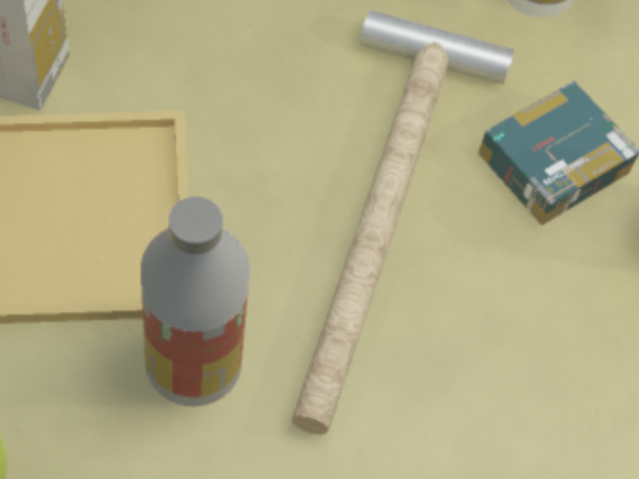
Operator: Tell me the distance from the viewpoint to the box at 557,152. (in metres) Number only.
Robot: 1.03
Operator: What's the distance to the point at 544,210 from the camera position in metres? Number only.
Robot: 1.02
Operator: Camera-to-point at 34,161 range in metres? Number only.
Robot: 1.02
